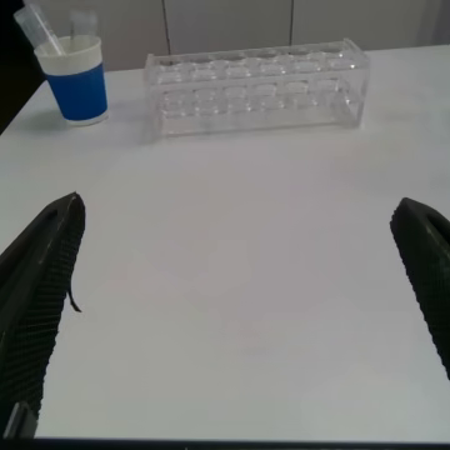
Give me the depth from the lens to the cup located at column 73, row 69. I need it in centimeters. 45.9 cm
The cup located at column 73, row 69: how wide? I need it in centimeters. 6.3 cm
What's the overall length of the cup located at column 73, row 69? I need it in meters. 0.108 m
